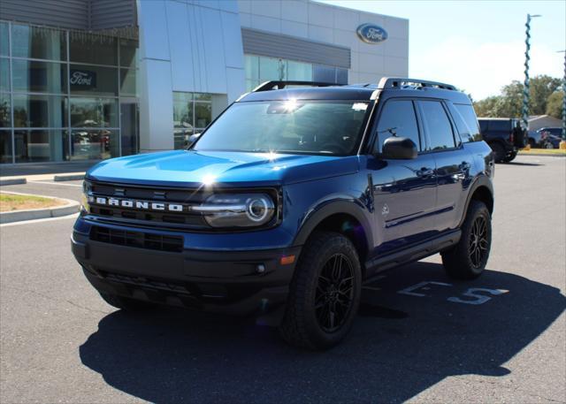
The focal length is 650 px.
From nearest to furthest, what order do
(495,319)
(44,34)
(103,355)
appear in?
(103,355) < (495,319) < (44,34)

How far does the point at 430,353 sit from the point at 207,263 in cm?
176

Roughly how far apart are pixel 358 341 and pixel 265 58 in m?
29.7

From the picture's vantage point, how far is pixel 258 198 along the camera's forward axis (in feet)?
13.2

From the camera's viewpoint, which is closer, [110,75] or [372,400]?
[372,400]

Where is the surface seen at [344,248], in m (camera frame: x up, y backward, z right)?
(-0.33, -4.53, 0.43)

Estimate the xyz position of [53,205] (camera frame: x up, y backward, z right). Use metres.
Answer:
(-0.07, -12.17, -4.32)

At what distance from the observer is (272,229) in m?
4.04

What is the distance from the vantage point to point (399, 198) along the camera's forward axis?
523cm

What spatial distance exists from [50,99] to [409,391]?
23253 mm

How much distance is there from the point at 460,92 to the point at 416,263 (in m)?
2.08

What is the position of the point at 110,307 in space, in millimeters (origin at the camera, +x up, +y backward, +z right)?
(-909, -5590, -1486)

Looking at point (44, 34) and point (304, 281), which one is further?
point (44, 34)

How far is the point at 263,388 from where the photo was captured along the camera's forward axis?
12.7 feet

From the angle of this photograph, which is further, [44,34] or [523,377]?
[44,34]

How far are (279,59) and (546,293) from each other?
29.2 m

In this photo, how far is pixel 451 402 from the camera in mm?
3742

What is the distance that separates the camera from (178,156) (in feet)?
16.5

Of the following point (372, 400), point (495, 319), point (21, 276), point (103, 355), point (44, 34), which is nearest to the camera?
point (372, 400)

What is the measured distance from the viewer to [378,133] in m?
5.20

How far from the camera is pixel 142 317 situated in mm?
5262

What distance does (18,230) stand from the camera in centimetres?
1001

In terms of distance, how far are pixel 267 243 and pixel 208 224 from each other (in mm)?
390
